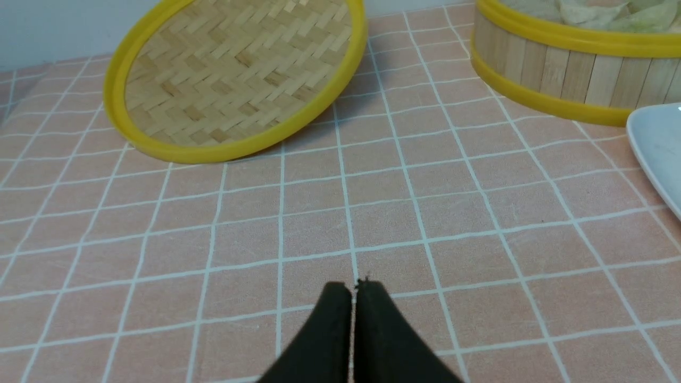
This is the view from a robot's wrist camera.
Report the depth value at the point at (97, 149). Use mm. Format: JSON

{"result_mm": 425}

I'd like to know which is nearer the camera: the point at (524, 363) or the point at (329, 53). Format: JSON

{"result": "point at (524, 363)"}

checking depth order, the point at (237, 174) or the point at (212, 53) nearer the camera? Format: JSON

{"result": "point at (237, 174)"}

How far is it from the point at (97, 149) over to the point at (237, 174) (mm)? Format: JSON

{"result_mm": 141}

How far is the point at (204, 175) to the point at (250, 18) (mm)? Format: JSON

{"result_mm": 204}

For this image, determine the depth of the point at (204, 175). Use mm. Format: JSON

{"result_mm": 384}

